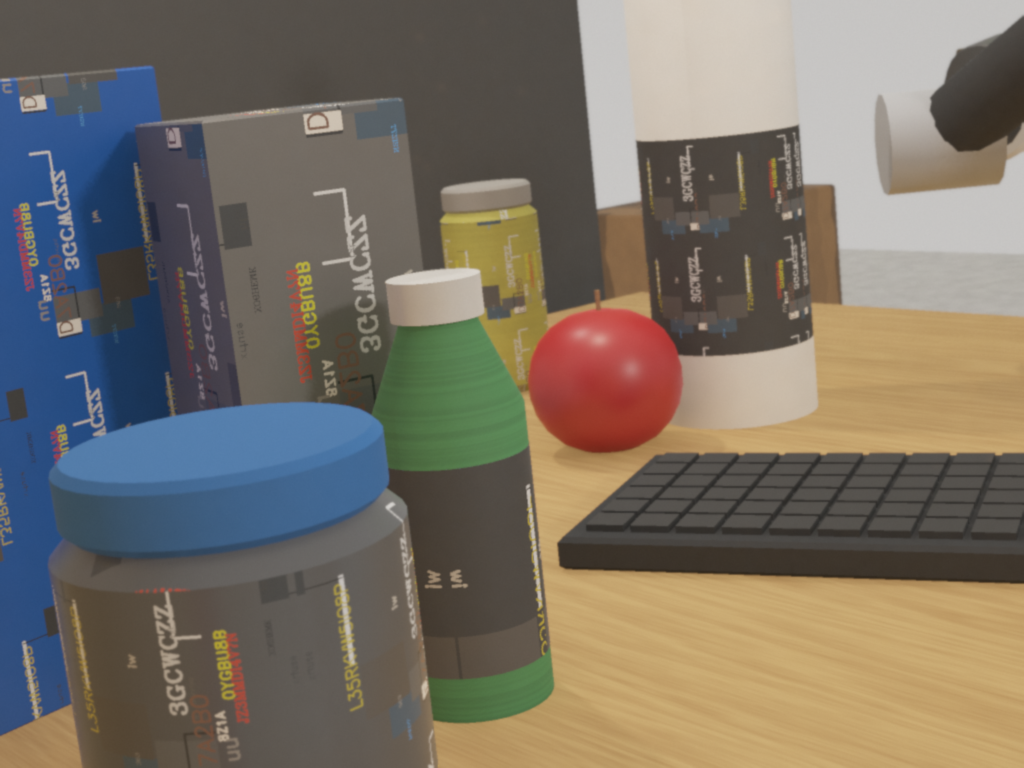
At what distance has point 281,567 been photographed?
0.986ft

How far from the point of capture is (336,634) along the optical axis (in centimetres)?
30.7

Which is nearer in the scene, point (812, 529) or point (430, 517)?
point (430, 517)

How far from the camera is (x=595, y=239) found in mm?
1388

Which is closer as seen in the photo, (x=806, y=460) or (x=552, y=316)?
(x=806, y=460)

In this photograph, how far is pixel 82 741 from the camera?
32.2 cm

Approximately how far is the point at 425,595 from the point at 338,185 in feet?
0.45

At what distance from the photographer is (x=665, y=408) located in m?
0.80

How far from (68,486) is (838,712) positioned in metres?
0.27

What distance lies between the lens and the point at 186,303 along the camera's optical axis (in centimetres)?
54.7

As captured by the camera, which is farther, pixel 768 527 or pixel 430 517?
pixel 768 527

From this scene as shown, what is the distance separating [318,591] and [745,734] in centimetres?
21.3

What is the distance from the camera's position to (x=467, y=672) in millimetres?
502

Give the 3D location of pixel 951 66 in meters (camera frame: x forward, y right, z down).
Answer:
(0.992, 0.275, -0.199)

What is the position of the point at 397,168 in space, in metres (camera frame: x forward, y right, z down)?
(0.535, -0.039, -0.073)

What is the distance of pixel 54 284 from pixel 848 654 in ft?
0.97

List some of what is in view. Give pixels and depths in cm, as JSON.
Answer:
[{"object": "bottle", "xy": [465, 500], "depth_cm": 49.0}]

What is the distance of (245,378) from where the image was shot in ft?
1.70
